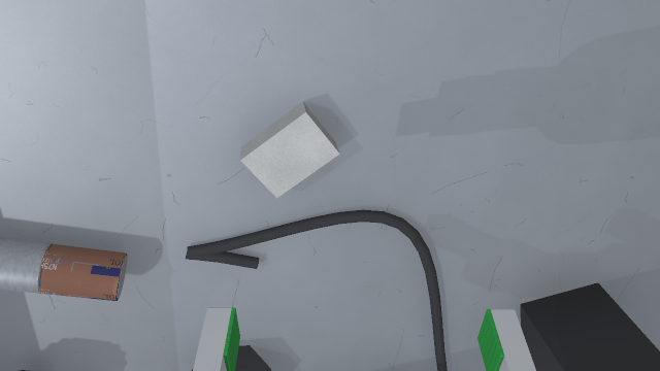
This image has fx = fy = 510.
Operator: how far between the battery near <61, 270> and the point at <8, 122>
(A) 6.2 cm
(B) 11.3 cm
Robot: A
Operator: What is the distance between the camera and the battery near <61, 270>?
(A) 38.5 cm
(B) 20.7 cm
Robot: B
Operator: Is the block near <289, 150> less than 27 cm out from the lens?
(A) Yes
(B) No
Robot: A
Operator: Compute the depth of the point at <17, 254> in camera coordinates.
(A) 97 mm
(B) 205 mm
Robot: B
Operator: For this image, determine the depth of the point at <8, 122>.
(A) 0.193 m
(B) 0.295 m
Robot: A
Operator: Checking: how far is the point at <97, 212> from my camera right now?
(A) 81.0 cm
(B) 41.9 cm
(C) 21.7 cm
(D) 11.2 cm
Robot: C
